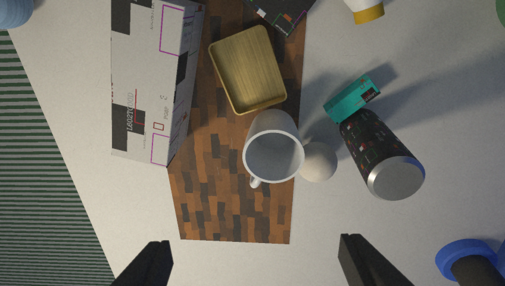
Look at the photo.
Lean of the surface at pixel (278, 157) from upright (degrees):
5
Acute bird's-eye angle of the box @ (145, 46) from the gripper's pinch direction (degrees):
74
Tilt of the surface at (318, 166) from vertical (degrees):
70
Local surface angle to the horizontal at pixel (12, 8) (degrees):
66
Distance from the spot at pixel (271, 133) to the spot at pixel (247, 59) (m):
0.107
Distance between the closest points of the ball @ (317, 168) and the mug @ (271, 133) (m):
0.007
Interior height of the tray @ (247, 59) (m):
0.015
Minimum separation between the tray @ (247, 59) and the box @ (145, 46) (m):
0.014
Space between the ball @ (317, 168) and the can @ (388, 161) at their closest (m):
0.018
